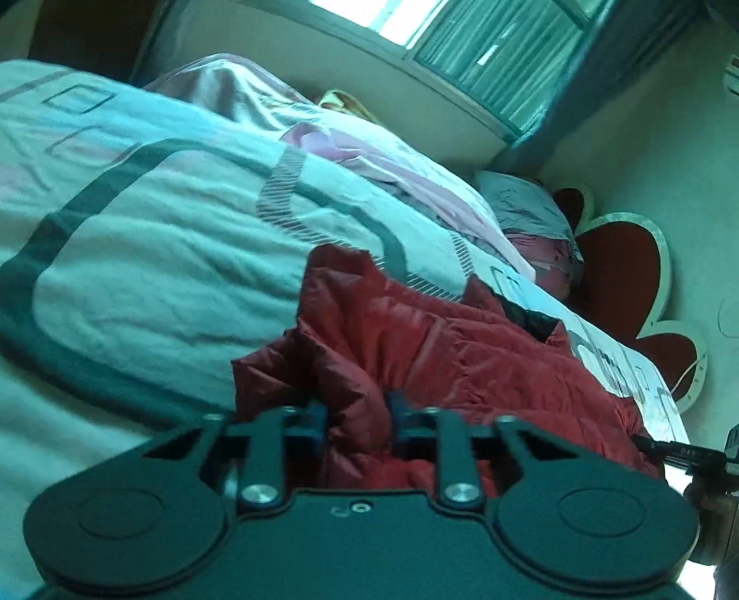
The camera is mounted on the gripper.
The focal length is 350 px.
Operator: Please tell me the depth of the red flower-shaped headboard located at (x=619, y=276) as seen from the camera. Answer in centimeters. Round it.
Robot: Around 123 centimeters.
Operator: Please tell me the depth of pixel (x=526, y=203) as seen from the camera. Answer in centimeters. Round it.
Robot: Around 133 centimeters.
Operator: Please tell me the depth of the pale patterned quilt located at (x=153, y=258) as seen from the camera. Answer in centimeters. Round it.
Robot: Around 15 centimeters.
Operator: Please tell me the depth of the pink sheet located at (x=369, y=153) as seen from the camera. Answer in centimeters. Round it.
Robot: Around 47 centimeters.
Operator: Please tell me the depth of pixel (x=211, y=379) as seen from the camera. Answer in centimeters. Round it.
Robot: Around 14 centimeters.
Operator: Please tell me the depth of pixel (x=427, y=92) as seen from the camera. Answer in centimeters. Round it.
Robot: Around 135 centimeters.
